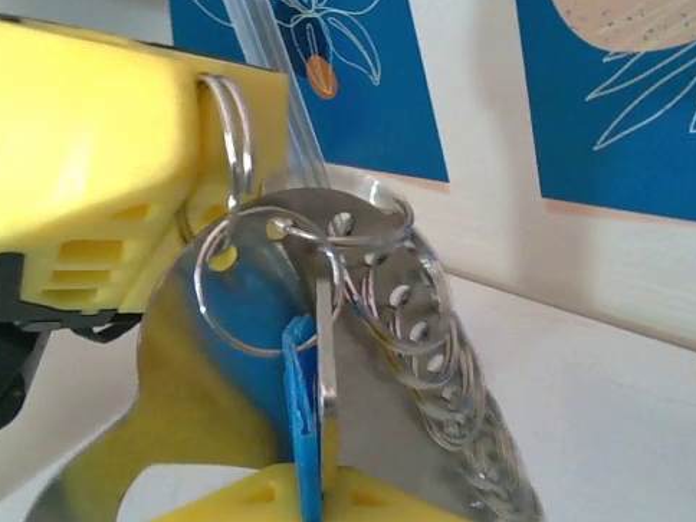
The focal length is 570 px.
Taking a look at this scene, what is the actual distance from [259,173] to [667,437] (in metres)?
0.509

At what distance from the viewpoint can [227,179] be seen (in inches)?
2.84

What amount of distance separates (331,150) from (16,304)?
0.767 meters

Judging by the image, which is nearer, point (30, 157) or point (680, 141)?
point (30, 157)

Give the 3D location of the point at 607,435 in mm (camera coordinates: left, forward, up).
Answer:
(-224, 494, -151)

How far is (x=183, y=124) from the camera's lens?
0.225ft

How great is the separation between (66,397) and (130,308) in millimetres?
726

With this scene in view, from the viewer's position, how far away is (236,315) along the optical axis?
3.21 inches

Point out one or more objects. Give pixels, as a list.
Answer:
- keyring (302, 403)

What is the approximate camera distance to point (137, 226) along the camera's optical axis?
0.077m

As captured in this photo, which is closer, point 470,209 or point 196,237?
point 196,237

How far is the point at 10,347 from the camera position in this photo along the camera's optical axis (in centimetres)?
20.1

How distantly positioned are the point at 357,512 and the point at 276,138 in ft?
0.184

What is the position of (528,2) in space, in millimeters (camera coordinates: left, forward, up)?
(-152, 501, 219)

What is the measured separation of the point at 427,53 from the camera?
2.008 feet

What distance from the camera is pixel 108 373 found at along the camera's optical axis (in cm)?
75.9

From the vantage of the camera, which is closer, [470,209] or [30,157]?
[30,157]

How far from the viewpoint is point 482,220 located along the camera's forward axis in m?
0.689
